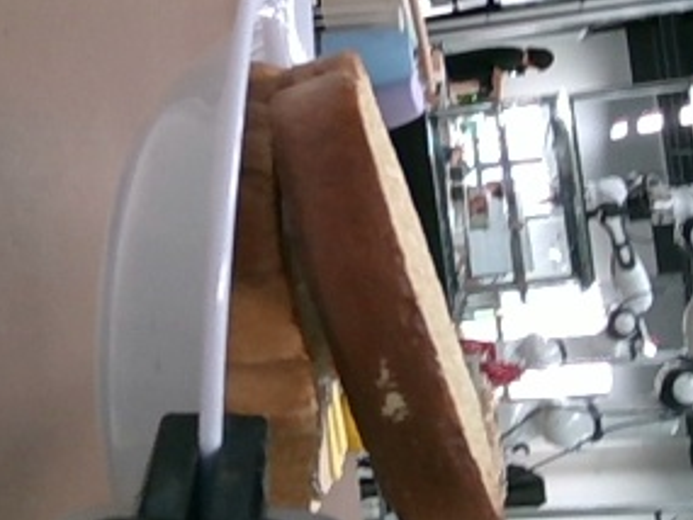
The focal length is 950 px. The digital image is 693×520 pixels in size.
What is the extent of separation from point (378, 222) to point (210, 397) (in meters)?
0.04

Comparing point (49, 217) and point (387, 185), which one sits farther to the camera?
point (49, 217)

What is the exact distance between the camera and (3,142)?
0.44 meters

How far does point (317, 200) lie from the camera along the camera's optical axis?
6.42 inches

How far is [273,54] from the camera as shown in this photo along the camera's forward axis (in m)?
0.24

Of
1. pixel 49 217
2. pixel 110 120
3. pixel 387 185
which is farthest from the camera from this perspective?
pixel 110 120

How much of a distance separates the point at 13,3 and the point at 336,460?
14.04 inches

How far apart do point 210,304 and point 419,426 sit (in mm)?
42

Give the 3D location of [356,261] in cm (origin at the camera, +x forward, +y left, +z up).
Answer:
(16.1, -0.1, 0.0)

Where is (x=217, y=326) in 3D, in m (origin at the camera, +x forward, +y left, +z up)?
(0.145, 0.020, -0.010)

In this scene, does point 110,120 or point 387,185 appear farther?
point 110,120

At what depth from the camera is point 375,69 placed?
44.71 inches

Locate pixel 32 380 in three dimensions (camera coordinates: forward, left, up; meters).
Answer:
(0.455, 0.152, -0.058)

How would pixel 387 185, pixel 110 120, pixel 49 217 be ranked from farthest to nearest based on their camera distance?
pixel 110 120, pixel 49 217, pixel 387 185

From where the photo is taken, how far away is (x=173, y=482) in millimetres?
141

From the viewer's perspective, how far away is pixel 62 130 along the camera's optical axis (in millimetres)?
509

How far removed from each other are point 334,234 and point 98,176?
42.3cm

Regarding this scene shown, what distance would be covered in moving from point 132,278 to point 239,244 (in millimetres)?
21

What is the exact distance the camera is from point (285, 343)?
0.17 meters

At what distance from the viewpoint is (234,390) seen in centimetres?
16.5

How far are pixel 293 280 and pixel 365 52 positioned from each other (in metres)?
1.00

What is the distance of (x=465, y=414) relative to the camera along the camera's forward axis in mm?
169
